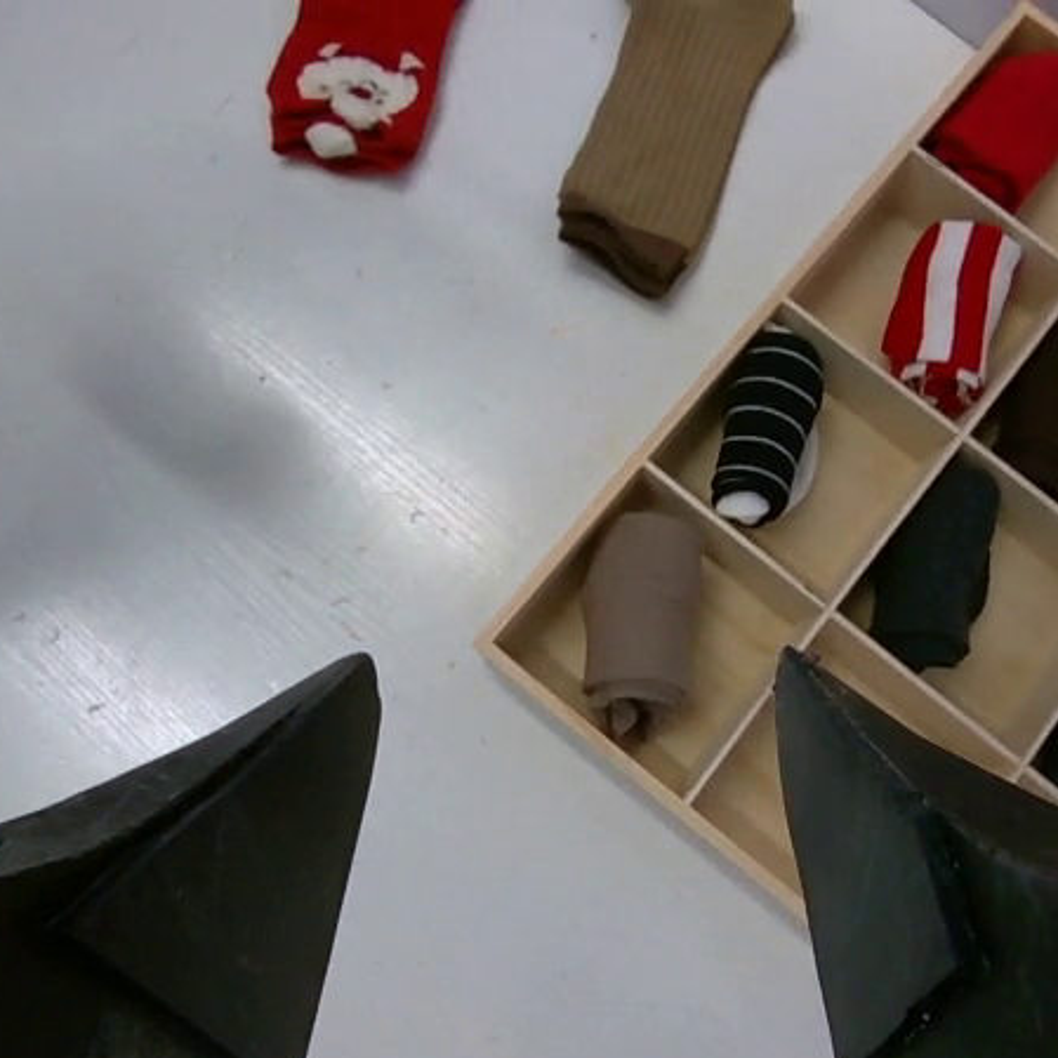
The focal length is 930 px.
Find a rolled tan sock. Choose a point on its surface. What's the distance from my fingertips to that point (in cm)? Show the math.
Where the fingertips would meet: at (572, 676), depth ≈ 14.9 cm
Rolled tan sock: at (644, 618), depth ≈ 40.8 cm
Ahead = object depth − fingertip depth = 40.8 − 14.9 = 25.9 cm
Right of the fingertips ≈ 2.2 cm
Down from the fingertips ≈ 0.7 cm
Total distance = √(ahead² + right² + down²) = √(25.9² + 2.2² + 0.7²) = 26.0 cm
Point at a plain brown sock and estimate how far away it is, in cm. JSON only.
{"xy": [672, 130], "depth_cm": 50.4}
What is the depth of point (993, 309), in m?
0.45
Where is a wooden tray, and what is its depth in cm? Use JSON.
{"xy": [611, 731], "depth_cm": 42.3}
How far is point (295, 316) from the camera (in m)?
0.48
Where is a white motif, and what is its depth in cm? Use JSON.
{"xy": [356, 71], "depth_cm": 49.6}
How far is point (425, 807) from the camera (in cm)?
43.9
